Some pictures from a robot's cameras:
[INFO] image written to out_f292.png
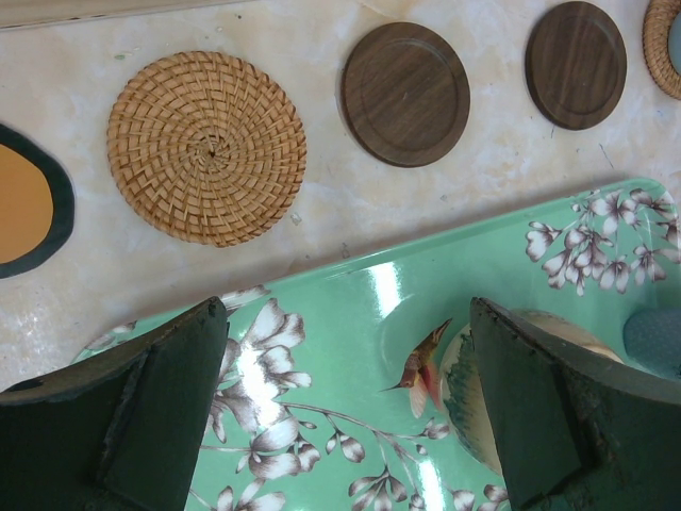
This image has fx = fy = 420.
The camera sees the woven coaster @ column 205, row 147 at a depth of 9.1 inches.
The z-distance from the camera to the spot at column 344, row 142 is 10.2 inches.
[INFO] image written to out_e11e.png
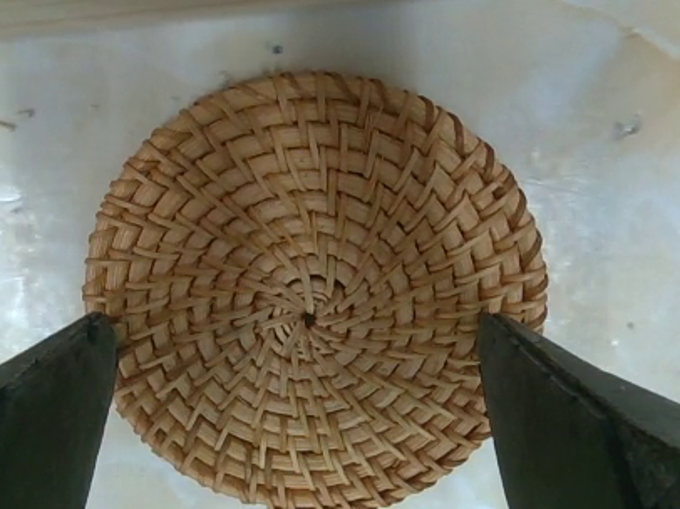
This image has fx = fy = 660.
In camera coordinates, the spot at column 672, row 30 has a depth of 5.7 inches.
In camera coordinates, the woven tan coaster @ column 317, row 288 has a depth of 5.9 inches.
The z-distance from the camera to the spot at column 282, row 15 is 5.5 inches.
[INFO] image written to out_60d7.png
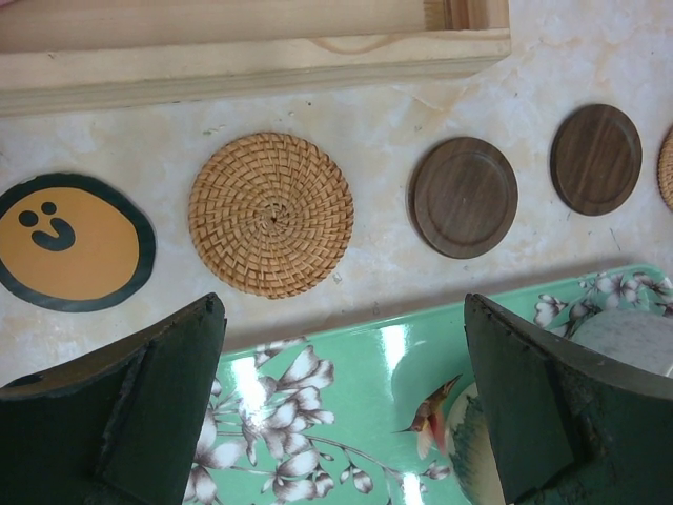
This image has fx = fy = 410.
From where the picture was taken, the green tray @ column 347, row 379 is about 11.7 inches away.
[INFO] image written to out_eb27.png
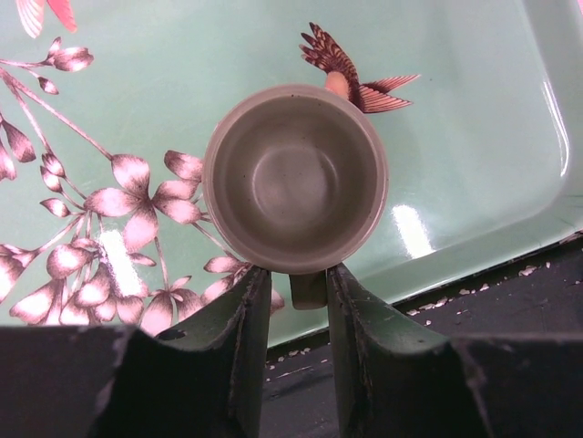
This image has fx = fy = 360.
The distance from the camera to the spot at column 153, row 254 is 7.1 inches.
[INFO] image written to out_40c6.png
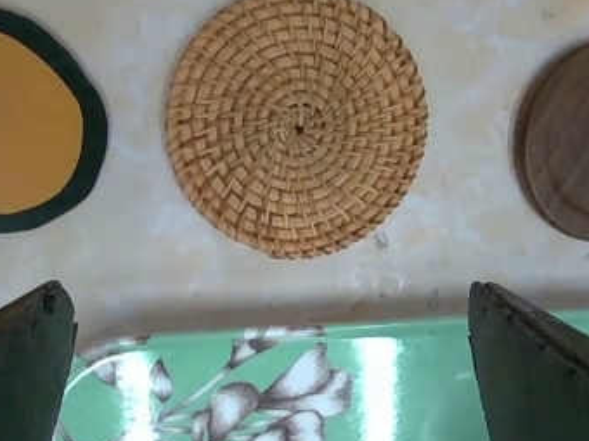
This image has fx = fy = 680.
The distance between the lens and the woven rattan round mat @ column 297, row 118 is 10.6 inches.
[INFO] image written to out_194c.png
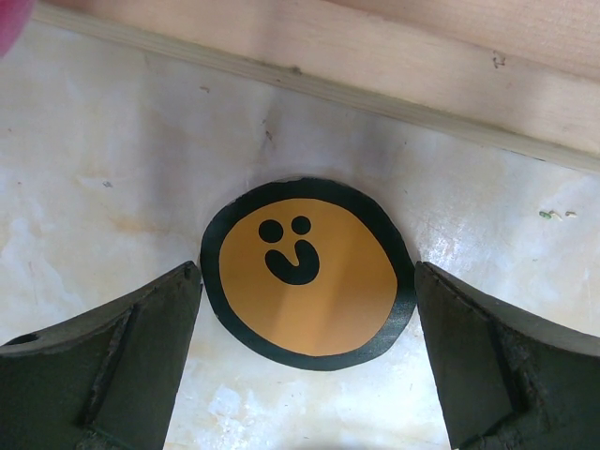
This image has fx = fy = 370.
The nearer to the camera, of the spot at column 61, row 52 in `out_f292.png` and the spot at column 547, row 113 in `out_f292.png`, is the spot at column 61, row 52 in `out_f292.png`.
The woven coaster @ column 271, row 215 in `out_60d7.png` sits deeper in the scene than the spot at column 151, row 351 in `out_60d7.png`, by 6.8 inches.
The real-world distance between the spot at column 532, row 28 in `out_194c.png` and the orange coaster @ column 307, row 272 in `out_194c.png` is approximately 4.6 inches.
